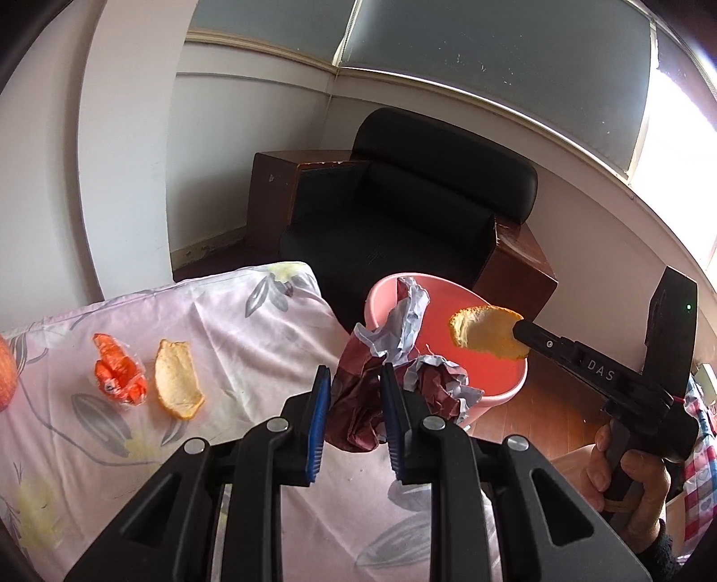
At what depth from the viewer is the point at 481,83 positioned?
849 millimetres

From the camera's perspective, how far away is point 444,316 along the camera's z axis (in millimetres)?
422

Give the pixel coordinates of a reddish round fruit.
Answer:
(6, 381)

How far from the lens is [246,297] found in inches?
12.20

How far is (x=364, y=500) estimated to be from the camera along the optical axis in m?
0.176

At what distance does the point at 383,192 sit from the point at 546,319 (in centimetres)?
106.8

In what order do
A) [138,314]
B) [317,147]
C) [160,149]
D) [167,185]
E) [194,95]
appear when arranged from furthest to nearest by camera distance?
1. [317,147]
2. [167,185]
3. [194,95]
4. [160,149]
5. [138,314]

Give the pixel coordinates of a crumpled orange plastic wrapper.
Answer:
(119, 376)

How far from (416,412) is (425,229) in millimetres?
1025

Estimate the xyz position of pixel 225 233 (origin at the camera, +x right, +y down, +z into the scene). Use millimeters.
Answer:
(-636, -342, 1206)

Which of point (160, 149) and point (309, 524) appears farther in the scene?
point (160, 149)

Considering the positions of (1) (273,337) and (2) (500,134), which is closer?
(1) (273,337)

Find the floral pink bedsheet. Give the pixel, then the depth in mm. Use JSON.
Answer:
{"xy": [223, 323], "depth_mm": 275}

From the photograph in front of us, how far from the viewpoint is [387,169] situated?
1037 mm

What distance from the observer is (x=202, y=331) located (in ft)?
0.848

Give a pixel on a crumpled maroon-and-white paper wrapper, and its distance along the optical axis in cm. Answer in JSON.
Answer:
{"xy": [395, 358], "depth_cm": 13.0}

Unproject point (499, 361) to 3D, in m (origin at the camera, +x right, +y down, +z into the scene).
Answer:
(0.207, 0.082, 0.352)

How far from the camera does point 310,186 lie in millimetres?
777

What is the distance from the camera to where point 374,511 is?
17.0 centimetres

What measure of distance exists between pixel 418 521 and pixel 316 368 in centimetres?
17.1

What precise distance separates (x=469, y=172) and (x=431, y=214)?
24.6 centimetres
